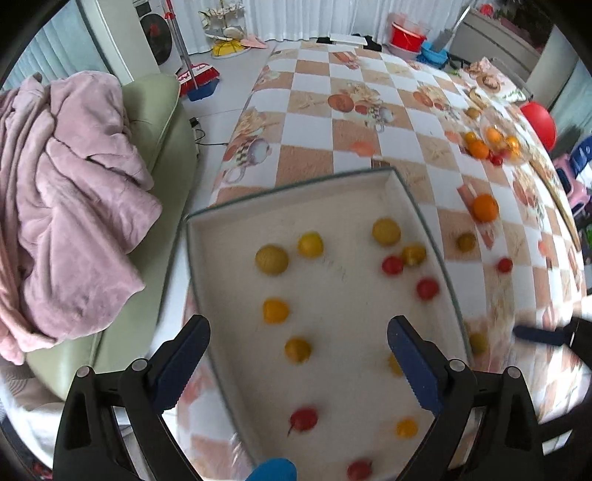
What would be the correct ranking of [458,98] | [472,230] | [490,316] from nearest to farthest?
[490,316], [472,230], [458,98]

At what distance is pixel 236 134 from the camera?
26.3cm

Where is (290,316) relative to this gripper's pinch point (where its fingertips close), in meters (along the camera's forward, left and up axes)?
(0.058, 0.006, -0.019)

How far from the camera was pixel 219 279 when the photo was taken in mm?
197

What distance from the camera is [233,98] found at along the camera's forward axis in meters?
1.097

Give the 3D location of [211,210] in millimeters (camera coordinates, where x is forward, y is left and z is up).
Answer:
(186, 75, 37)

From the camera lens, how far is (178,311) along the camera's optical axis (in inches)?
27.18

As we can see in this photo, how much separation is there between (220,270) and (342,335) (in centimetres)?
12.2

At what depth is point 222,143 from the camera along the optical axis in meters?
0.969

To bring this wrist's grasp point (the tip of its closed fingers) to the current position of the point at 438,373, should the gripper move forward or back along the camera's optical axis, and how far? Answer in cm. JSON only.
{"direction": "back", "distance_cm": 7.0}

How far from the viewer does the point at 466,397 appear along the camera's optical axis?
0.046 meters

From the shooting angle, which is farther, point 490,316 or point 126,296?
point 126,296

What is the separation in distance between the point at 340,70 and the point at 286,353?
45.7cm

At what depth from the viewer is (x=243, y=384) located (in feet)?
0.558

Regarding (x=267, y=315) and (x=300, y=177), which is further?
(x=300, y=177)

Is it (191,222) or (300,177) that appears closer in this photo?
(191,222)

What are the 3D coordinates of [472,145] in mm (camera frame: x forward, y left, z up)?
(247, -269, 165)

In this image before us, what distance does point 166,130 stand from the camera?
517 mm

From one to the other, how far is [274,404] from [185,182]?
74.1 cm

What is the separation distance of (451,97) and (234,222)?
1.648ft

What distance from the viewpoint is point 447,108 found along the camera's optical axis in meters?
0.300

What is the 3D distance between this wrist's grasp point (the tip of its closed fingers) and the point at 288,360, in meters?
0.073

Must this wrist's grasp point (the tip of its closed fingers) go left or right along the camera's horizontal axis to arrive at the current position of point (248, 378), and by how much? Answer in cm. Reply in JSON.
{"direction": "left", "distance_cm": 4.3}

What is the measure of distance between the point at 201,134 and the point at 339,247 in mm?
1136

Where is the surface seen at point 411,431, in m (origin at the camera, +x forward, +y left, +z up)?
(0.139, -0.102, -0.160)

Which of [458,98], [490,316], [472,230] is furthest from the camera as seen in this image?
[458,98]

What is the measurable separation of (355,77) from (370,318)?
398mm
